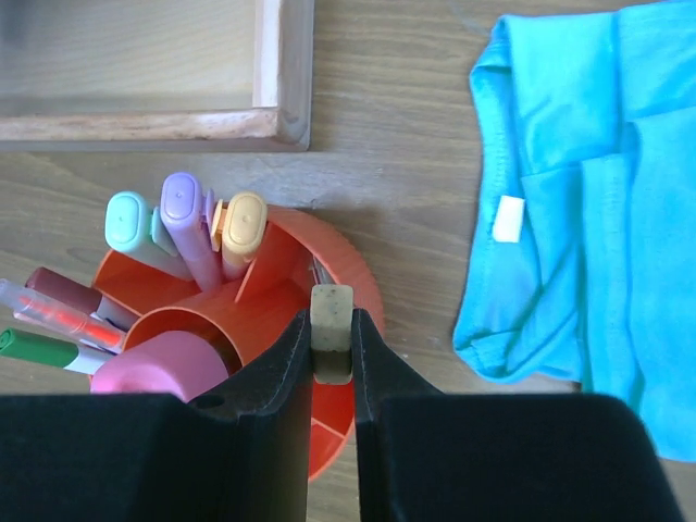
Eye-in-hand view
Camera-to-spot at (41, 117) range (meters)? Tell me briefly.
Roughly 0.259 m from the viewpoint.
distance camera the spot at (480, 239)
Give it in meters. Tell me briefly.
The spot at (480, 239) sits about 0.253 m away.
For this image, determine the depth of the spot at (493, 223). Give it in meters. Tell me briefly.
I'd say 0.245 m.
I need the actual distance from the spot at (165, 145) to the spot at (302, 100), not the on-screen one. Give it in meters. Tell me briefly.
Roughly 0.091 m in a straight line.
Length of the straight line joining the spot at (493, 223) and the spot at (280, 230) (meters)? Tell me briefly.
Roughly 0.123 m.
